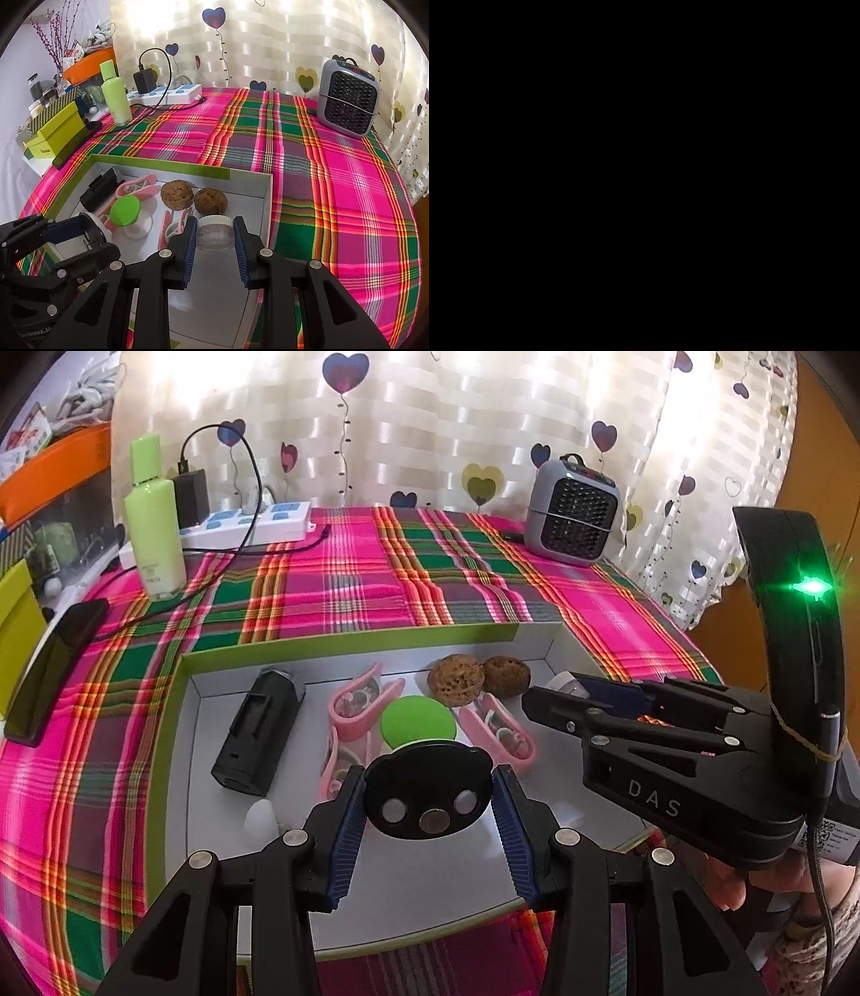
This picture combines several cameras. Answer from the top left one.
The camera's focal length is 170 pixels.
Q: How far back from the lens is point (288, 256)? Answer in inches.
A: 5
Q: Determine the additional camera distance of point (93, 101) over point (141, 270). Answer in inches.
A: 14
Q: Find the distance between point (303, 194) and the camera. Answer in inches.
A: 6
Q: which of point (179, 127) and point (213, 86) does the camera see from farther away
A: point (213, 86)
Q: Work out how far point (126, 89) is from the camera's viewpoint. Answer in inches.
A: 18
